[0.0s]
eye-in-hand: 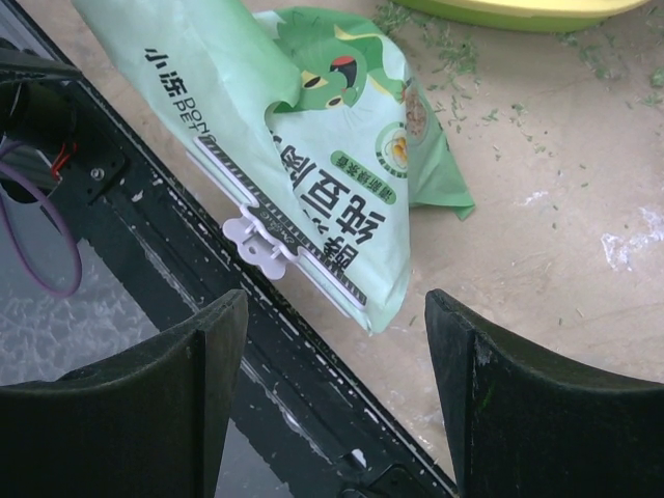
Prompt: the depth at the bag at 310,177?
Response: 29.0 centimetres.

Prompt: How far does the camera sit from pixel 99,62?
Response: 46.3 centimetres.

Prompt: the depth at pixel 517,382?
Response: 7.5 centimetres.

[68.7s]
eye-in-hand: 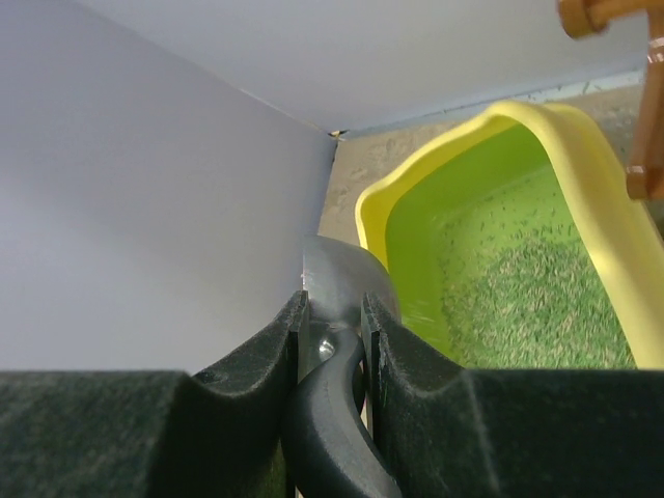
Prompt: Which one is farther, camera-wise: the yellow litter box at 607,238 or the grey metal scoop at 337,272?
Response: The yellow litter box.

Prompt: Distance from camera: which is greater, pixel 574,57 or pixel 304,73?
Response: Pixel 304,73.

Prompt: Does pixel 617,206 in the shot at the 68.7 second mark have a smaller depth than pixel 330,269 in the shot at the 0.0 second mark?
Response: No.

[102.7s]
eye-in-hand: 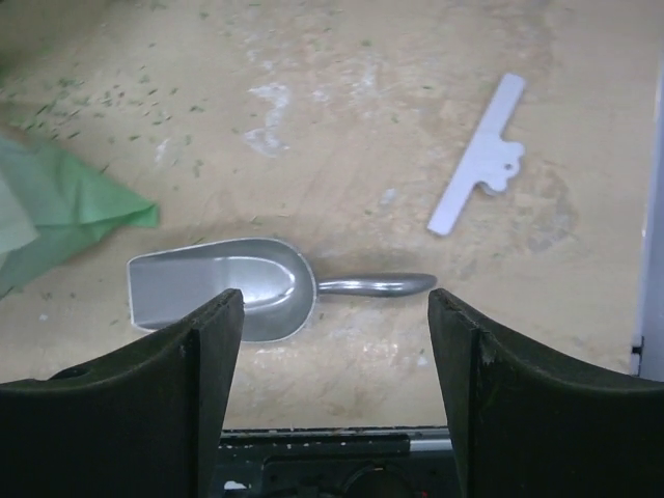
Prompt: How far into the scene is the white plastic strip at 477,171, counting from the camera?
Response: 34.5 centimetres.

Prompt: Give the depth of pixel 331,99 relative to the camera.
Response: 33.4 centimetres.

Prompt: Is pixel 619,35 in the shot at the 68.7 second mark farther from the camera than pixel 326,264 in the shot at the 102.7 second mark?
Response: Yes.

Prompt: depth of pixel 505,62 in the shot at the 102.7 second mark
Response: 34.8 centimetres.

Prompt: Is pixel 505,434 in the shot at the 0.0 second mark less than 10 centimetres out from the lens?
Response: Yes.

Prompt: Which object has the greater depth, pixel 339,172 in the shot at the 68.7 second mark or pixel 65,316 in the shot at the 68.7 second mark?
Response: Pixel 339,172 in the shot at the 68.7 second mark.

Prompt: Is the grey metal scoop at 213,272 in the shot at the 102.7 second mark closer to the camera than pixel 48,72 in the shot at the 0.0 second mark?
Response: No.

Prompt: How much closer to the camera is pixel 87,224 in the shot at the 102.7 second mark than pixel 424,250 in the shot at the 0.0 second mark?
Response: 9.2 centimetres.

